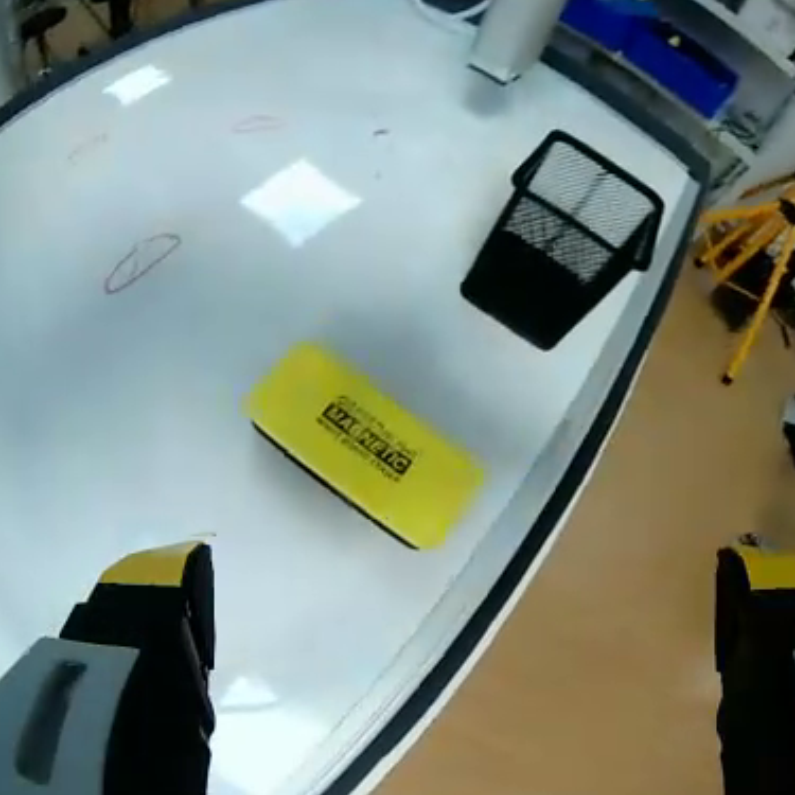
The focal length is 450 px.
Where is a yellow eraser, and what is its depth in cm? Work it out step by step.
Position in the image: (342, 429)
Endpoints: (269, 374), (460, 516)
Apparent span = √((460 − 269)² + (516 − 374)²) = 238 px
Actual span ≈ 10.9 cm
Distance = focal length × actual span ÷ apparent span = 450 × 10.9 ÷ 238 = 20.6 cm
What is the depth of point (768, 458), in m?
1.43
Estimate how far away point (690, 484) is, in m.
1.25
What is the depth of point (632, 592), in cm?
104.0
